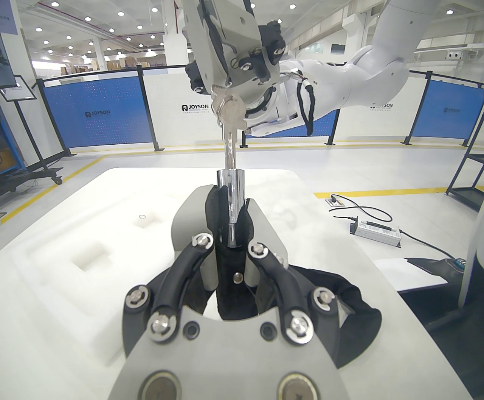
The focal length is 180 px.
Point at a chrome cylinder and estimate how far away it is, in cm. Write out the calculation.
Position in the image: (231, 181)
Endpoints: (230, 169), (232, 247)
Size in the image = √((232 − 230)² + (247 − 169)²) = 78 px
True size ≈ 5.0 cm
Distance from the camera = focal length × true size / size in the image = 180 × 5.0 / 78 = 11.5 cm
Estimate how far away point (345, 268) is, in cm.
25.6
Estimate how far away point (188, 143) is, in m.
2.97
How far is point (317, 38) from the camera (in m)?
4.20
